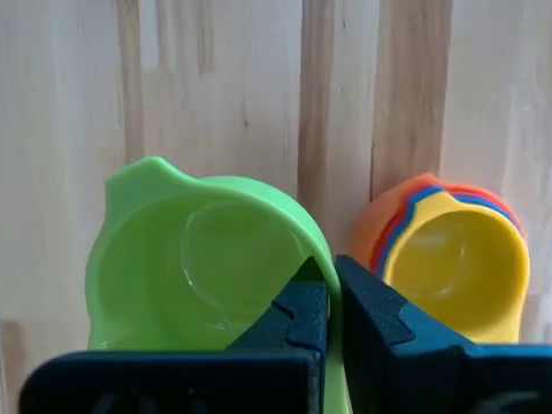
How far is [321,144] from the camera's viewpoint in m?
0.221

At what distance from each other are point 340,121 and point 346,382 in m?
0.164

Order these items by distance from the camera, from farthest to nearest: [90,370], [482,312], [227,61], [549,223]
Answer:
[549,223] → [227,61] → [482,312] → [90,370]

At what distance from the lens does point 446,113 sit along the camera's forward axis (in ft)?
0.727

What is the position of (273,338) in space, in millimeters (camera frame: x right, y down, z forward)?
(0, 21, 61)

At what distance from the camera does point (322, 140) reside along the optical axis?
0.221 meters

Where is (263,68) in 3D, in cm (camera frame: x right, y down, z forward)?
(-0.7, -7.9, 21.2)

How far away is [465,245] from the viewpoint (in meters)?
0.195

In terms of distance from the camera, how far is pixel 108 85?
0.209m

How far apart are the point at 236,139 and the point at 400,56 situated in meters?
0.108

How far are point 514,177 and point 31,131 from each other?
289mm

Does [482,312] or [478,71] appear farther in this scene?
[478,71]

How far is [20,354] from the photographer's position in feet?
0.762

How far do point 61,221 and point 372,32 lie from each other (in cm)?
21.0

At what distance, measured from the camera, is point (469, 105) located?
0.221 meters

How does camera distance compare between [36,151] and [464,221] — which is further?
[36,151]

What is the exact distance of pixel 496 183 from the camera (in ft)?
0.756

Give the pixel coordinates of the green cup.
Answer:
[202,259]
